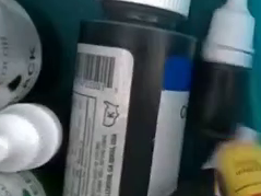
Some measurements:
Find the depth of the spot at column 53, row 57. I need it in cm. The distance between the lens and the spot at column 53, row 57 is 12.1 cm.
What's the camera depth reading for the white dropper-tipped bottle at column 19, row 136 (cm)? The distance from the camera to the white dropper-tipped bottle at column 19, row 136 is 9.7 cm.
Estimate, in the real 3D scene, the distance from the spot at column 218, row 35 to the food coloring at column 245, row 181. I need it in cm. Measured in 3D, the distance from the spot at column 218, row 35 to the food coloring at column 245, row 181 is 4.2 cm.
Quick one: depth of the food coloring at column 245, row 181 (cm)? The camera sees the food coloring at column 245, row 181 at a depth of 9.0 cm.
